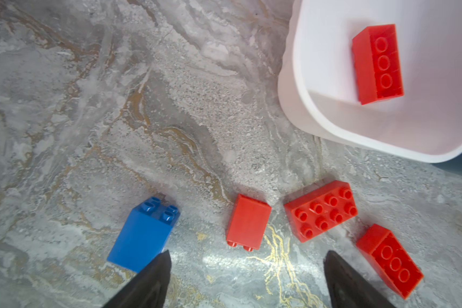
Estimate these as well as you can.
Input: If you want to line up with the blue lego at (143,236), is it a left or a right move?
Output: left
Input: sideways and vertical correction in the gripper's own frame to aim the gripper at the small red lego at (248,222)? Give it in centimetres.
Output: right 0.2, down 3.4
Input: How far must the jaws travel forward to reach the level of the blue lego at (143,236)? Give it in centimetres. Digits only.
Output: 3.4
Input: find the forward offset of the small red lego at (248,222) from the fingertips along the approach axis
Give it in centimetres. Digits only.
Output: 5.9
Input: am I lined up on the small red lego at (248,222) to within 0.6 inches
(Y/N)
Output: N
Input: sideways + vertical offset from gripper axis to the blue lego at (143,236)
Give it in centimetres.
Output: left 7.5, down 2.1
